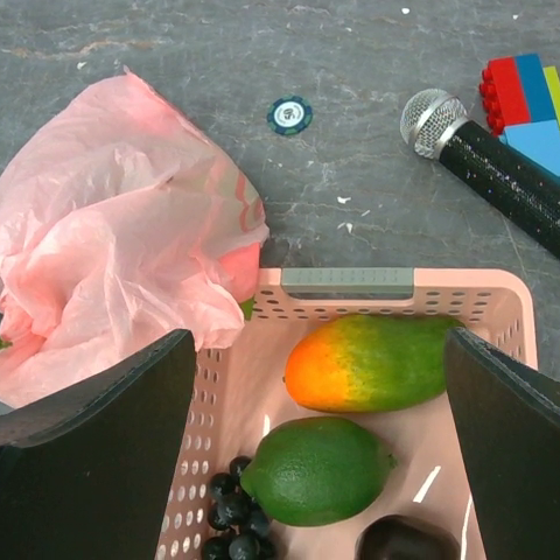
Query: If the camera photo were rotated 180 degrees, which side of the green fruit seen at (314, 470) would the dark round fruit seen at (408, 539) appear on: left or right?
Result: left
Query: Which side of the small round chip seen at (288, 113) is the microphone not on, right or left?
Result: left
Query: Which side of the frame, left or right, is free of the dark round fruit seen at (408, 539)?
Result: left
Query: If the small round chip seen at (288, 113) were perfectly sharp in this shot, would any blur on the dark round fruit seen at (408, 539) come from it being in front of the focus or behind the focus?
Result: in front of the focus
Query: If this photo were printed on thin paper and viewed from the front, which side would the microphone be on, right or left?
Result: right
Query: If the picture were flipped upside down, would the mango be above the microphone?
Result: yes
